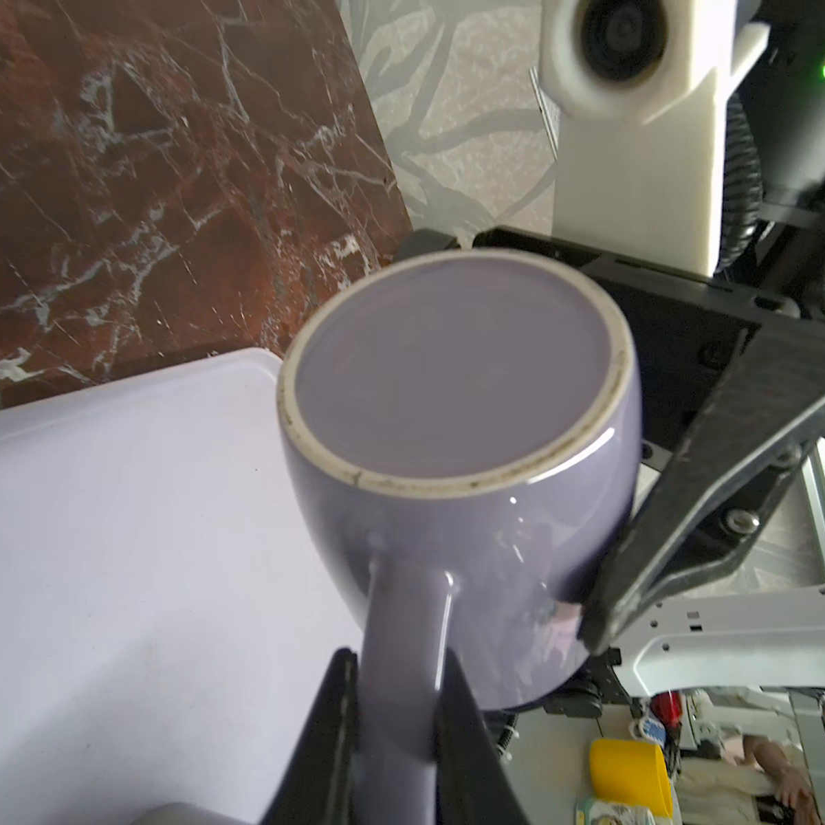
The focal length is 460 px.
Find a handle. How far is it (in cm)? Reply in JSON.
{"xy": [403, 642], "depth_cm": 7.6}
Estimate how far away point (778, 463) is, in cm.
11.2
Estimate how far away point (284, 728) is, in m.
0.277
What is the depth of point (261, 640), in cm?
27.7
